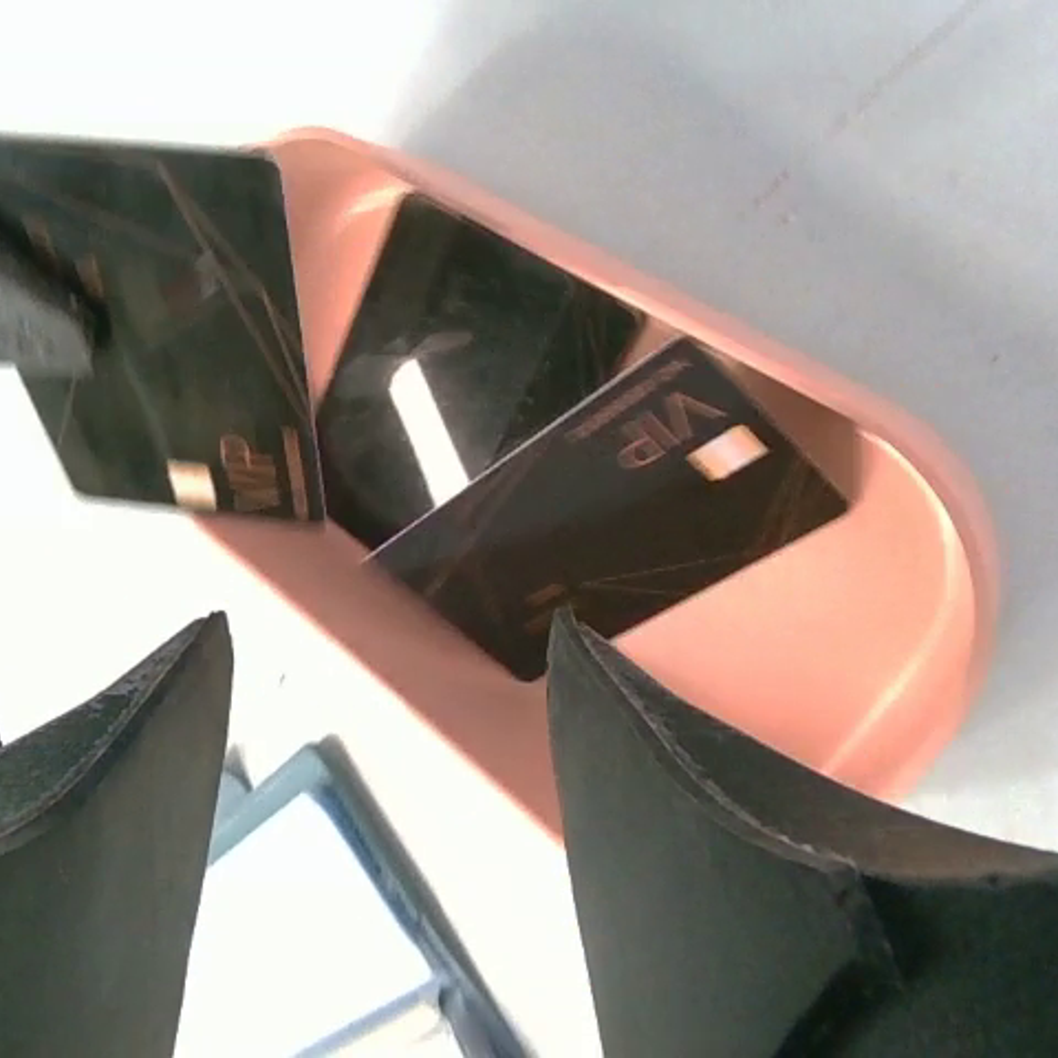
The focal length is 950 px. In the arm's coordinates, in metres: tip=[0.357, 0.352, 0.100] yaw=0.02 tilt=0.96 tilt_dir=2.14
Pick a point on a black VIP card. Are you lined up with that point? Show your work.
Black VIP card: pixel (664, 486)
Where the gripper would land, going straight down: (603, 568)
Gap right in the picture: about 0.013 m
Gap up in the picture: about 0.019 m
Picture right, in the arm's axes = (cos(yaw), sin(yaw)) = (cos(0.02), sin(0.02)) = (1.000, 0.020)
Picture up, in the arm's axes = (-sin(yaw), cos(yaw)) = (-0.020, 1.000)
Move = gap right * picture right + gap up * picture up = 0.013 * (1.000, 0.020) + 0.019 * (-0.020, 1.000) = (0.013, 0.019) m
Goal = tip + move = (0.357, 0.352) + (0.013, 0.019) = (0.370, 0.371) m
Distance to move = sqrt(0.013^2 + 0.019^2) = 0.023 m
Lined up (within 0.02 m)? 0.023 >= 0.02, so no
